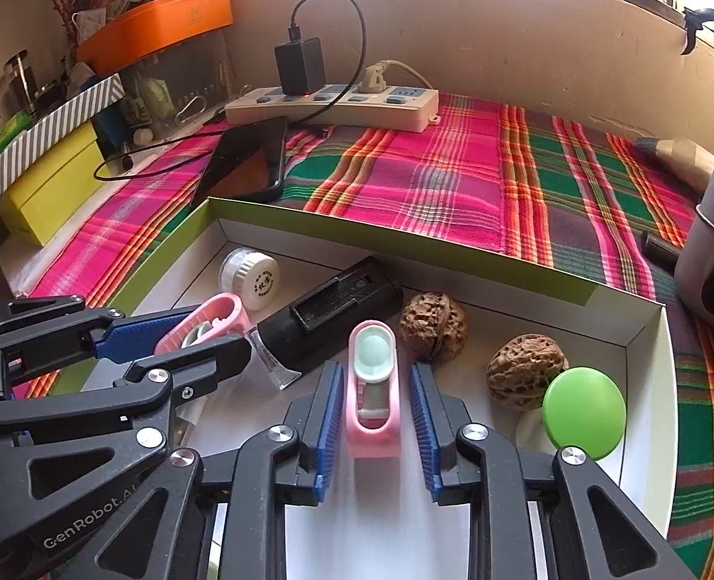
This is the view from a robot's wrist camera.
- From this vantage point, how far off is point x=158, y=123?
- 37.8cm
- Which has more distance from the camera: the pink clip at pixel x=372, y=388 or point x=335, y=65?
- point x=335, y=65
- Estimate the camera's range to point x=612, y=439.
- 7.2cm
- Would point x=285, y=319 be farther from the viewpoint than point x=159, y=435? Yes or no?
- yes
